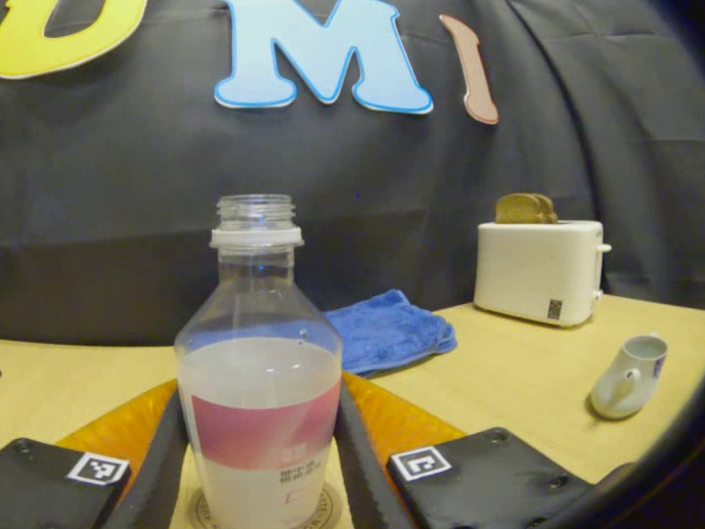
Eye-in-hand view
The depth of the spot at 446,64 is 0.554 meters.
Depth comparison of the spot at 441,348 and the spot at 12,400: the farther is the spot at 441,348.
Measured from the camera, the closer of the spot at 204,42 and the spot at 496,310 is the spot at 204,42.
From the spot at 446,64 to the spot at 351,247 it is 0.491 meters.
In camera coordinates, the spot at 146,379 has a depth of 0.303 meters.
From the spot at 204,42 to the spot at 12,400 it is 0.613 meters.
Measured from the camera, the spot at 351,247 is 0.485 meters away.
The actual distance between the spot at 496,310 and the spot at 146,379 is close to 0.535 meters.
